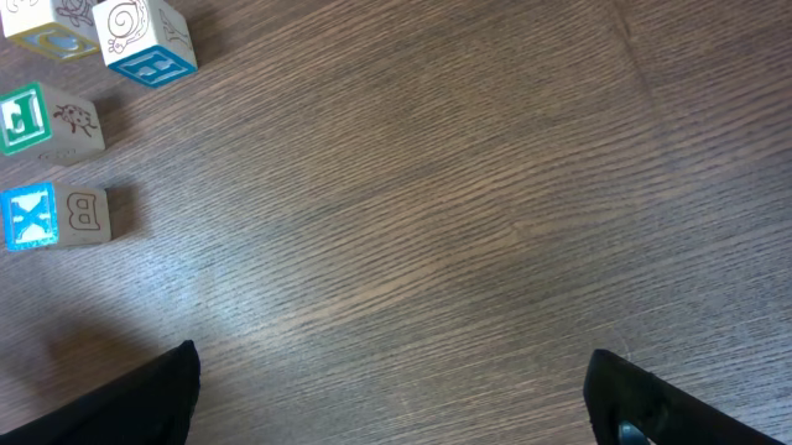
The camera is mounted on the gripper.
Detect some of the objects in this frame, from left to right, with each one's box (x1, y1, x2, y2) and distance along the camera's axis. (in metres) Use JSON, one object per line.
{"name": "wooden alphabet block", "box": [0, 182, 111, 251], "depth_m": 0.188}
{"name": "wooden alphabet block", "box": [0, 82, 105, 166], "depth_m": 0.192}
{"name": "wooden alphabet block", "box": [93, 0, 197, 88], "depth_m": 0.186}

